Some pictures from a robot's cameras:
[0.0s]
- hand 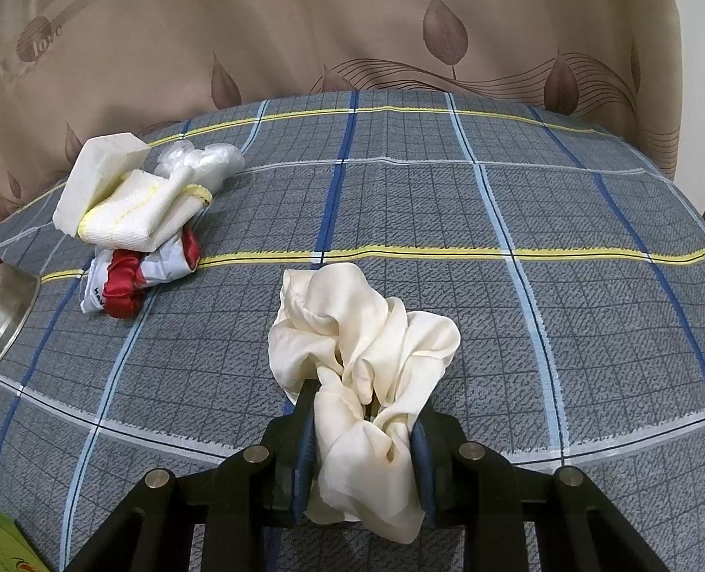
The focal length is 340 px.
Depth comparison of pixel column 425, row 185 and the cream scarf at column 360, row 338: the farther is pixel column 425, row 185.
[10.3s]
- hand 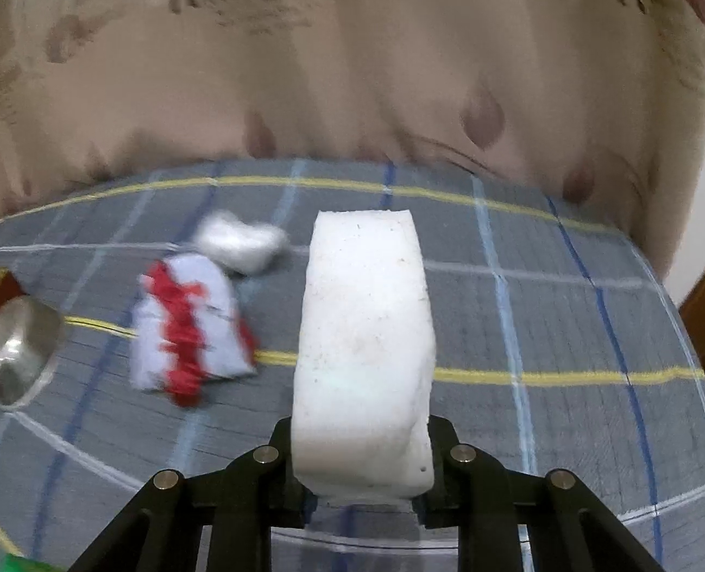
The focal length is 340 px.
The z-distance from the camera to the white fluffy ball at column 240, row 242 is 25.5 cm.
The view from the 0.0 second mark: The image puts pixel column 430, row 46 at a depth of 30.3 cm.
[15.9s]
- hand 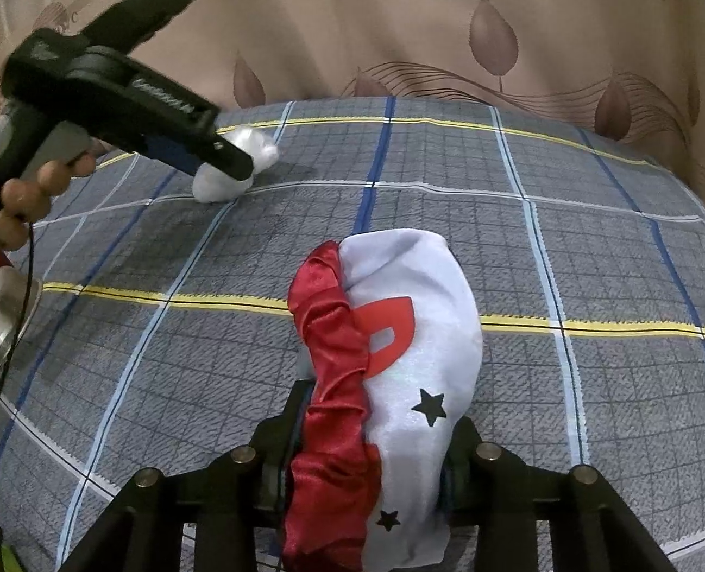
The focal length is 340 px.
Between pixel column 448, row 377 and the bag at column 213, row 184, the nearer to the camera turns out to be pixel column 448, row 377.
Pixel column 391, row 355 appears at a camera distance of 9.1 cm.
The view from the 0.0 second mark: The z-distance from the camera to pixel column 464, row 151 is 25.3 cm.
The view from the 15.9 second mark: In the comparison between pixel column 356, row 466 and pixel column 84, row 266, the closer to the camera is pixel column 356, row 466.
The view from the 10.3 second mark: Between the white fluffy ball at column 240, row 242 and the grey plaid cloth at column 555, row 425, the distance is 26.5 cm.
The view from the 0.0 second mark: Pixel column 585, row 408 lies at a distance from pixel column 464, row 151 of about 22.0 cm.
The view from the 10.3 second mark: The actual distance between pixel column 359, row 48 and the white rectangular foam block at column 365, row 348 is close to 35.1 cm.
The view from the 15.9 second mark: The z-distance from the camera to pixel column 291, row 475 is 7.2 cm.
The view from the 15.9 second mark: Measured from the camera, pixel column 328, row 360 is 9.2 cm away.
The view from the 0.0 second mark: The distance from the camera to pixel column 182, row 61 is 30.8 cm.
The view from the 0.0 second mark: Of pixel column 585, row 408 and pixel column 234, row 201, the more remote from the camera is pixel column 234, row 201.
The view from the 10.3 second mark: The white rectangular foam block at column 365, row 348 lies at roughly 6.8 cm from the camera.
